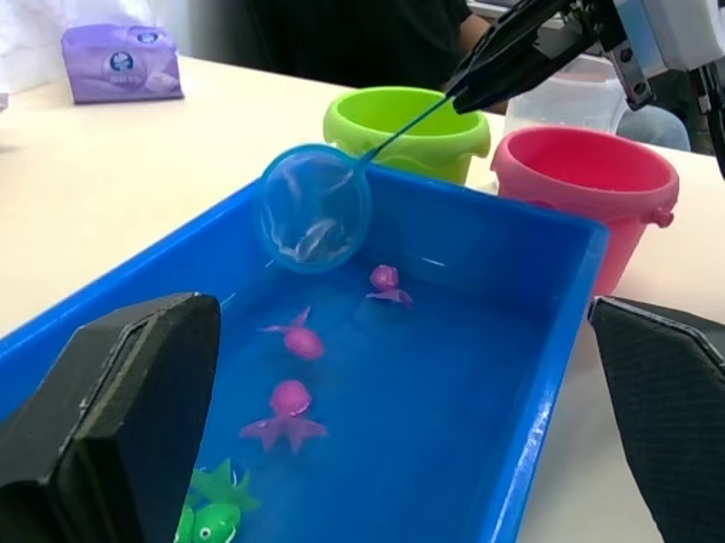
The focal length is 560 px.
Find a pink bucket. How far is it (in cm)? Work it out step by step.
Position in the image: (591, 170)
Endpoints: (534, 126), (640, 238)
Size in pixels = √((640 - 534)² + (238 - 126)²) = 154 px
Real size ≈ 9.1 cm
Depth = focal length × real size / size in pixels = 560 × 9.1 / 154 = 33.1 cm
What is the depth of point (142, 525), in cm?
6.4
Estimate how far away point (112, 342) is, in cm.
6.8
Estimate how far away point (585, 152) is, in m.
0.341
